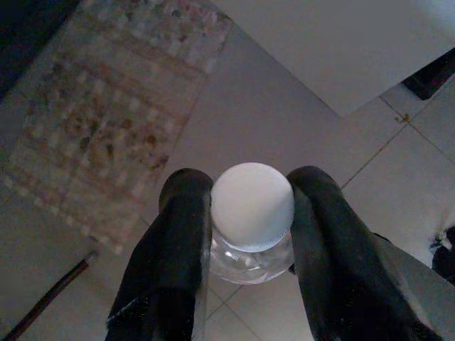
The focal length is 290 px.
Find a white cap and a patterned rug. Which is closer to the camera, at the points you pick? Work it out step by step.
White cap: at (252, 195), depth ≈ 8.5 cm
Patterned rug: at (108, 115), depth ≈ 70.9 cm
Comparison: 8.5 < 70.9
Closer to the camera: white cap
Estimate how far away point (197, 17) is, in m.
0.674
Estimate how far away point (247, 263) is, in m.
0.101
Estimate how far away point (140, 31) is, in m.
0.694
